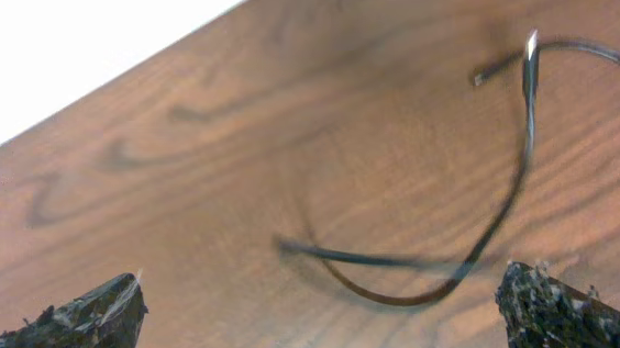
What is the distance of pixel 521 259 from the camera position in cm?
27.6

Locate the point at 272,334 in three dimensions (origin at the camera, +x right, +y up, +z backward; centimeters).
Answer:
(-3.1, -13.3, -29.5)

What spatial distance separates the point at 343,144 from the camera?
0.315m

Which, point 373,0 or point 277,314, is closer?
point 277,314

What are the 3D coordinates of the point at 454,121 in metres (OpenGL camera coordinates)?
(0.123, 0.045, -0.304)

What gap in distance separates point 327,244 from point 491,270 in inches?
5.19

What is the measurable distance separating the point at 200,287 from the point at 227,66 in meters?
0.208

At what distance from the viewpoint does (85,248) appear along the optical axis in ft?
1.100

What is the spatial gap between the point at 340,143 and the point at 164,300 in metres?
0.209

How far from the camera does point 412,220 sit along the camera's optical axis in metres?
0.294

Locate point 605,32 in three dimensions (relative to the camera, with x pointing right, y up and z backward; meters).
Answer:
(0.249, 0.120, -0.298)

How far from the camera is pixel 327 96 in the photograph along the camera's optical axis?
326 millimetres

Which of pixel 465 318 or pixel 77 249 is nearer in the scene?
pixel 465 318

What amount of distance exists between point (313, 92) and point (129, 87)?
19.0 cm

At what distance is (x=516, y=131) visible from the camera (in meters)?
0.294

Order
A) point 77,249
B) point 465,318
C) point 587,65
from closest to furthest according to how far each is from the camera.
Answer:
point 465,318 < point 587,65 < point 77,249

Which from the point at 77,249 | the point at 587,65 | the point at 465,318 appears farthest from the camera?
the point at 77,249

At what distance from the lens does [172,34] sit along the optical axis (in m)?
0.348

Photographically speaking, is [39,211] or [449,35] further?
[39,211]

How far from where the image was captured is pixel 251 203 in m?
0.318

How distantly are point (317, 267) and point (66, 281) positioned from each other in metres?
0.238

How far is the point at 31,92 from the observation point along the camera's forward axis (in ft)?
1.087

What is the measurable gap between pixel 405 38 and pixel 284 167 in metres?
0.161
